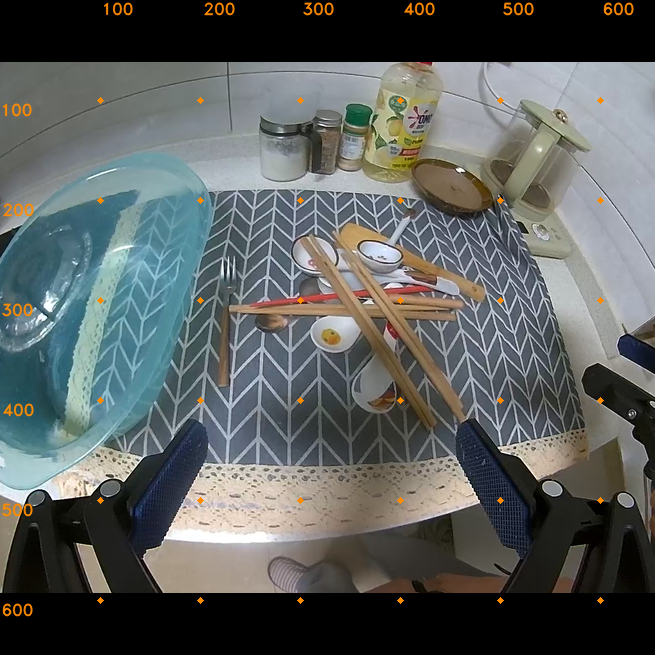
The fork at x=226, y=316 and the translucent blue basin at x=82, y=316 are 19.1 cm apart.
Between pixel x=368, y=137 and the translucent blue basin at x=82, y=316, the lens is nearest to the translucent blue basin at x=82, y=316.
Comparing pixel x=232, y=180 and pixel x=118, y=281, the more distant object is pixel x=232, y=180.
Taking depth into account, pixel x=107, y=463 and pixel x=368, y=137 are 54.3 cm apart.
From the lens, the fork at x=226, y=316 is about 30.9 cm away.
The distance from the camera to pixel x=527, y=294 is 38.1 cm.
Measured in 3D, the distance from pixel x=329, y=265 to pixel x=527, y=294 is 29.8 cm.
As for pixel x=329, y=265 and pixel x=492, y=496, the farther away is pixel x=329, y=265.
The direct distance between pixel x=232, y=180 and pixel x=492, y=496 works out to 49.4 cm.
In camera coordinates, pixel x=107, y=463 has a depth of 22.1 cm.
